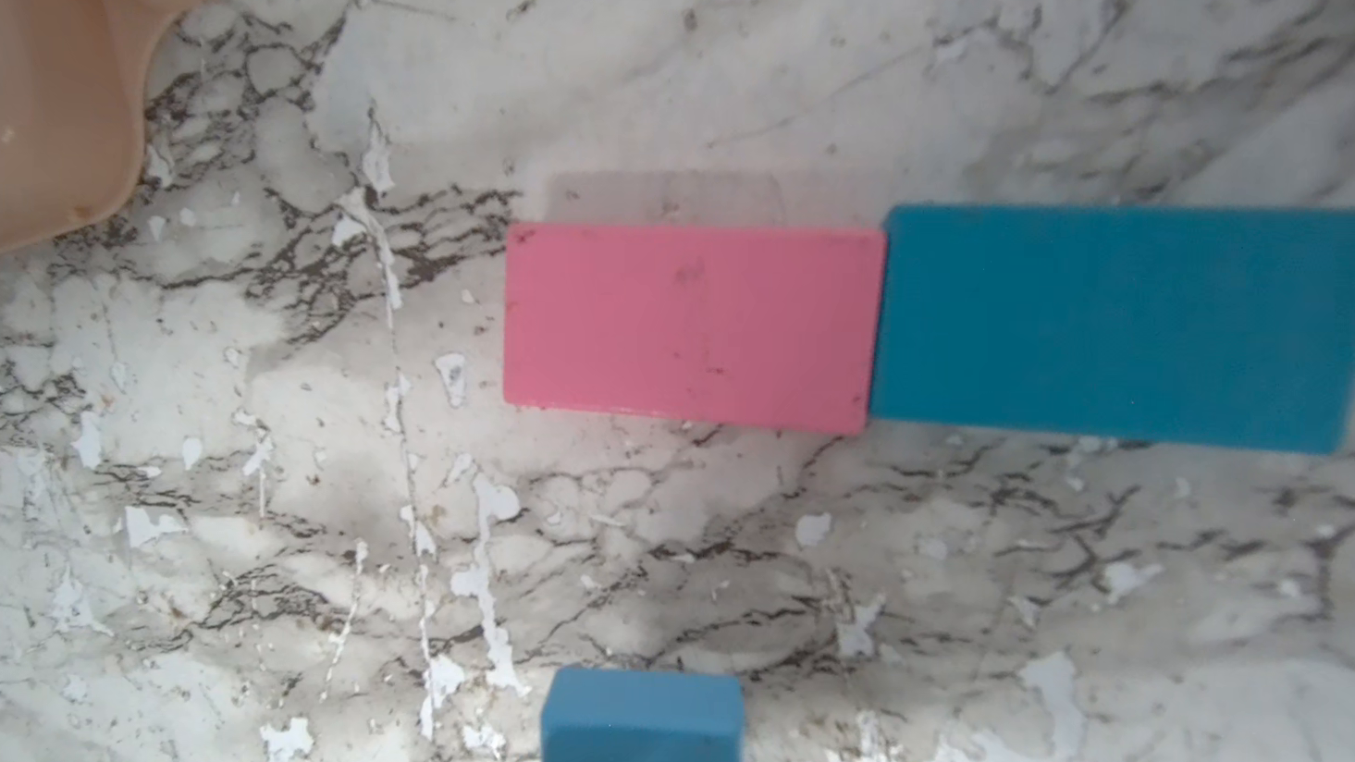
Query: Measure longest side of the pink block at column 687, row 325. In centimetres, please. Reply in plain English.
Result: End to end, the pink block at column 687, row 325 spans about 5.9cm.
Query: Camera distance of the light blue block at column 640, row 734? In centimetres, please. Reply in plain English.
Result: From the lens, the light blue block at column 640, row 734 is about 8.8cm away.
